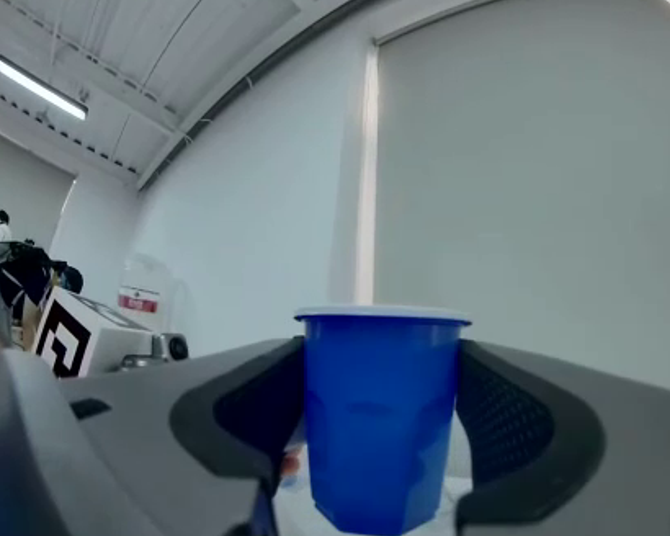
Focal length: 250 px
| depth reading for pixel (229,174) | 120.4 cm |
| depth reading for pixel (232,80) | 144.1 cm |
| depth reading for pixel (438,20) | 76.8 cm |
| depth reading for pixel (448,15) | 73.0 cm |
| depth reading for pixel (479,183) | 57.1 cm |
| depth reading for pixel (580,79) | 38.1 cm |
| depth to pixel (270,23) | 113.8 cm |
